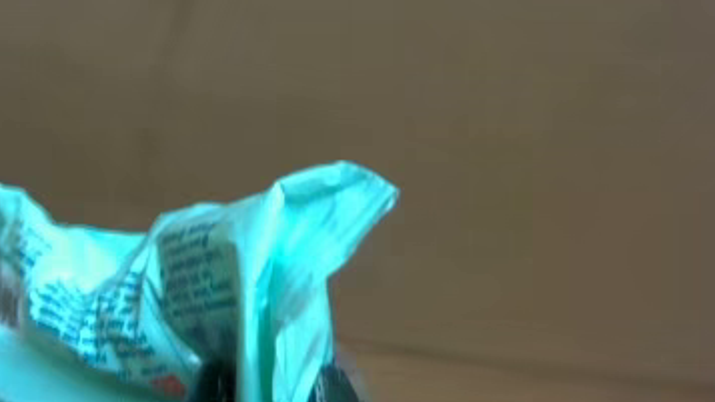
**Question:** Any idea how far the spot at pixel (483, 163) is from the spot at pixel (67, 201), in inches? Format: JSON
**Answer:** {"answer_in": 10.6}

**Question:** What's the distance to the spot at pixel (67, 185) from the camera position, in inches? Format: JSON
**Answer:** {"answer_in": 15.6}

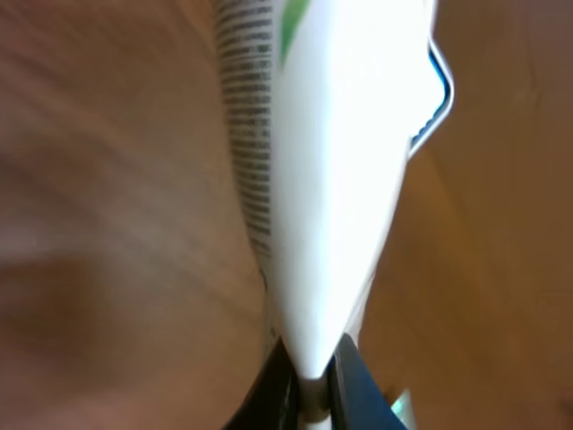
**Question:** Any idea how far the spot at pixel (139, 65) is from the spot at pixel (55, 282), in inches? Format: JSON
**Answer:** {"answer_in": 5.5}

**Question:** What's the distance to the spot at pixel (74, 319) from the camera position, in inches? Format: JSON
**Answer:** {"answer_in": 8.9}

